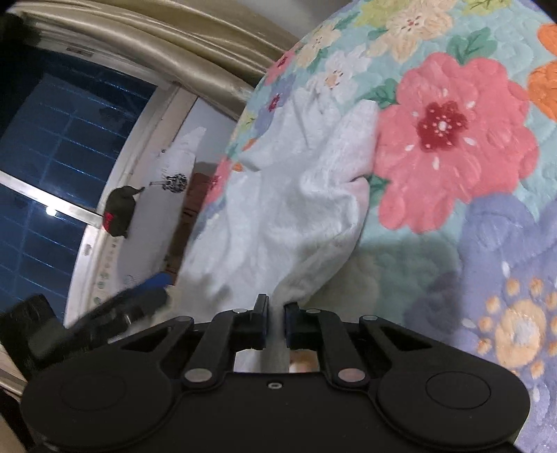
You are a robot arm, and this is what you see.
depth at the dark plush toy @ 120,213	676 mm
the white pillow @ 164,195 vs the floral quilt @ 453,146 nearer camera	the floral quilt
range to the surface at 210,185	684 mm
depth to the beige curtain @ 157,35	650 mm
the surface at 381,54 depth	228 mm
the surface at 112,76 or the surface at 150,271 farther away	the surface at 112,76
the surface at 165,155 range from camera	649 mm
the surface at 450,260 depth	119 mm
